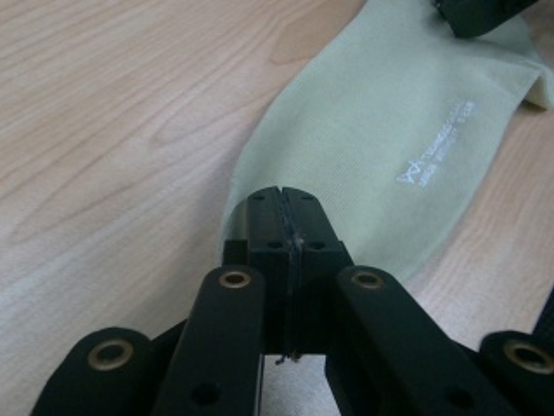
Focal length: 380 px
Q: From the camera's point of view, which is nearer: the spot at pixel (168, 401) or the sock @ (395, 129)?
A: the spot at pixel (168, 401)
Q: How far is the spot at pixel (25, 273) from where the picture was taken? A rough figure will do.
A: 9cm
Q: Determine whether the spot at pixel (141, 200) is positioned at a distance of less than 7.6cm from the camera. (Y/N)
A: N
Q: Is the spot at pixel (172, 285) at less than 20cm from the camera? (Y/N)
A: Y
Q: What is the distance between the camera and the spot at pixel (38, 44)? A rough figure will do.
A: 12cm
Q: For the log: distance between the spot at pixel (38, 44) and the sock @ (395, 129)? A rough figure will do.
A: 13cm
